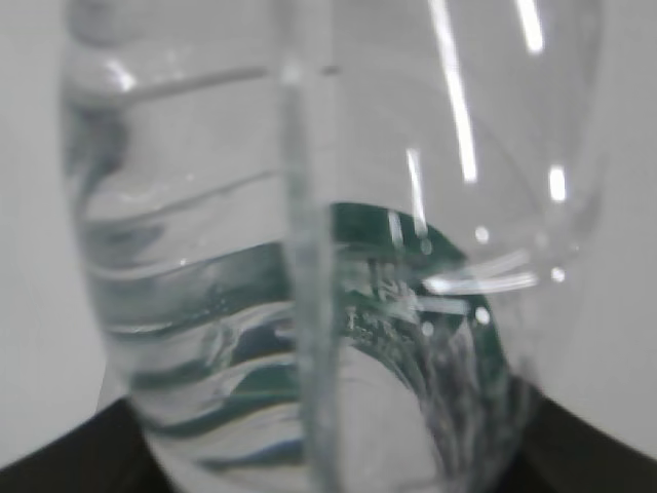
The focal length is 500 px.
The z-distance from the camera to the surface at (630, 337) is 32.6 cm.
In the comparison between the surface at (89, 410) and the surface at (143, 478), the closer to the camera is the surface at (143, 478).
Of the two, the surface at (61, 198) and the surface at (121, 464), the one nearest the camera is the surface at (121, 464).
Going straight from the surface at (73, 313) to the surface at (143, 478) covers 39.7 cm.
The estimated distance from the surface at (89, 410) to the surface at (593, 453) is 45.2 cm.
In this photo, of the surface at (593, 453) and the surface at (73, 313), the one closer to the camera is the surface at (593, 453).
